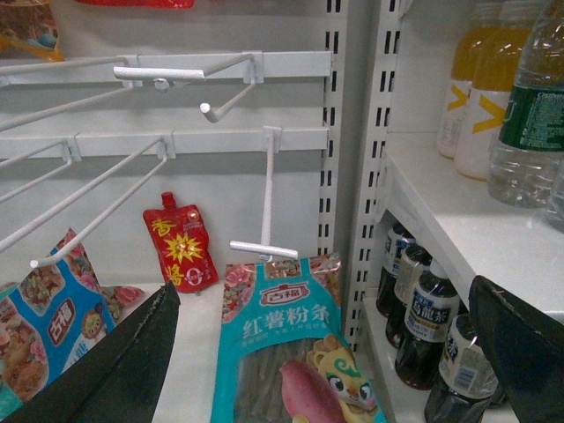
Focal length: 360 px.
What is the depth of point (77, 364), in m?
0.070
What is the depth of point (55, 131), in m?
0.474
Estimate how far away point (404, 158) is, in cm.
49.4
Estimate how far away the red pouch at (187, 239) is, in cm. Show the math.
Actual span ≈ 8.6 cm
Edge pixels: (156, 249), (207, 233)
Span in the image = √((207 − 156)² + (249 − 233)²) = 53 px
Depth = focal length × actual span ÷ span in the image = 360 × 8.6 ÷ 53 = 58.4 cm
